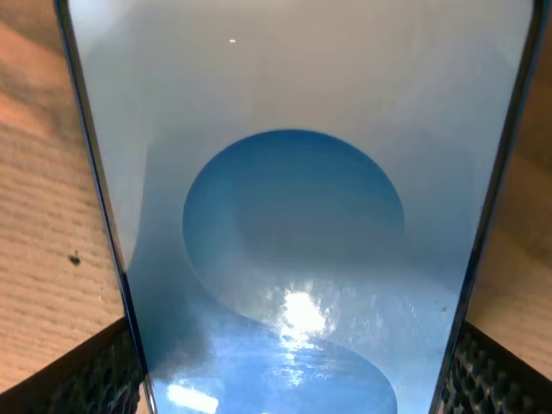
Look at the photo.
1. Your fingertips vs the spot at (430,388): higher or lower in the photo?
higher
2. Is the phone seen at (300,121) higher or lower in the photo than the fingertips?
higher
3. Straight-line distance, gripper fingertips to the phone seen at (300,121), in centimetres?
5.7 centimetres
